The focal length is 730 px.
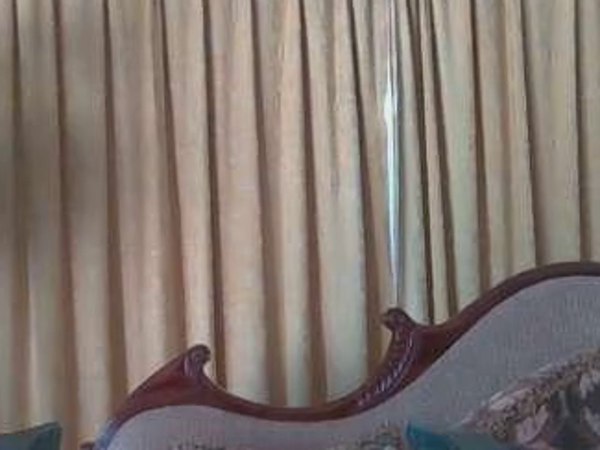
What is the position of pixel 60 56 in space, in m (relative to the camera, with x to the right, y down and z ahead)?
(-0.841, -0.594, 2.494)

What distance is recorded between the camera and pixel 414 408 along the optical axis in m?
2.00

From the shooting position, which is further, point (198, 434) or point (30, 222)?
point (30, 222)

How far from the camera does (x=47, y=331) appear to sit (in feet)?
7.98

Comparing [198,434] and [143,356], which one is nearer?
[198,434]

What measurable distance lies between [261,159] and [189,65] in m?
0.42

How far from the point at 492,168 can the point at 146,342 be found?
1375 millimetres

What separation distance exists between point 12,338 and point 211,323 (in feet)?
2.29

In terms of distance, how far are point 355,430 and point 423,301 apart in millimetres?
775

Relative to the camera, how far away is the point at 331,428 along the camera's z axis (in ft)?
6.41

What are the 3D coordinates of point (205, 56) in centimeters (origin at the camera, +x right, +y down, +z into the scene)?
(-33.6, -59.3, 257.4)

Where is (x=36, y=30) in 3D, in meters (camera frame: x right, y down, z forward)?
(-0.925, -0.685, 2.487)

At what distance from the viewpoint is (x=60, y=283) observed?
2.45 metres

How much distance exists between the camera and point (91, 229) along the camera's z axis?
2474mm

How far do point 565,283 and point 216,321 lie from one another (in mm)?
1105

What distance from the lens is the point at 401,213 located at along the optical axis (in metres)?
2.62

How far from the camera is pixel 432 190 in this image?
8.749 feet

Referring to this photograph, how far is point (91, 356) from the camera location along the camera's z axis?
244.1cm

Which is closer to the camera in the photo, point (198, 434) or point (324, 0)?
point (198, 434)

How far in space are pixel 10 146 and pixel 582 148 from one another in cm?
203.6

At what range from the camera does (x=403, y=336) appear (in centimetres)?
207.5
